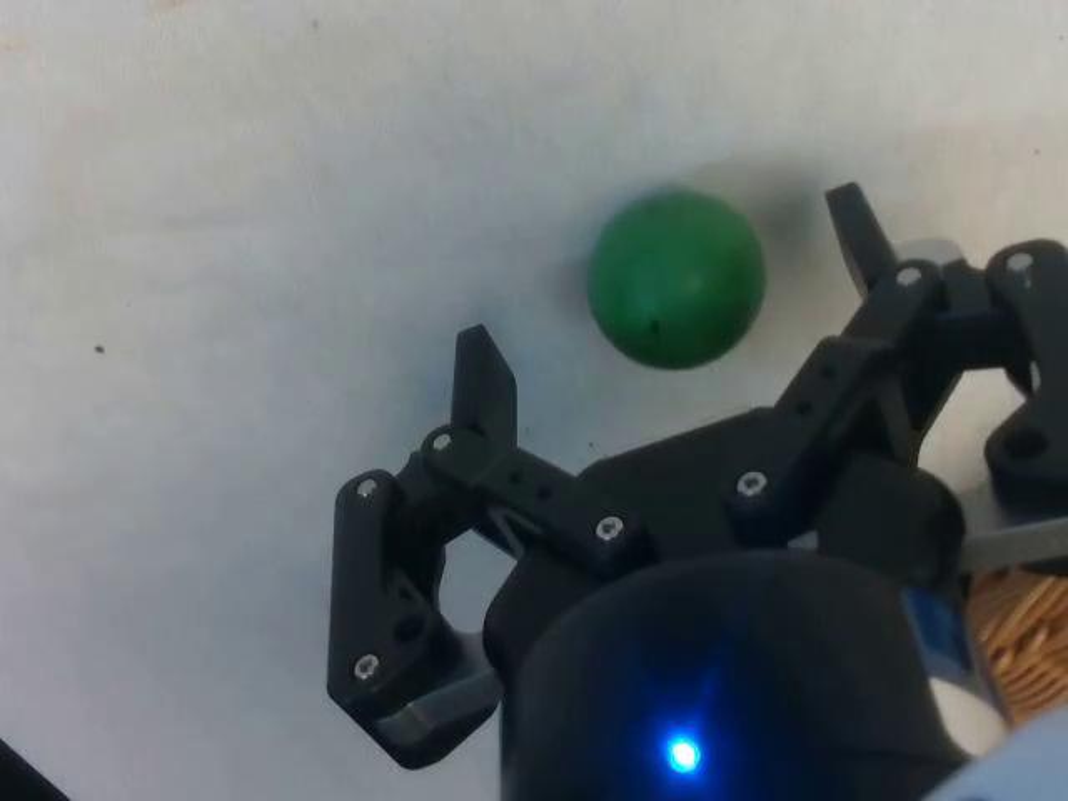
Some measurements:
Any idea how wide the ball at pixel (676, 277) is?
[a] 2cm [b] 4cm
[b]
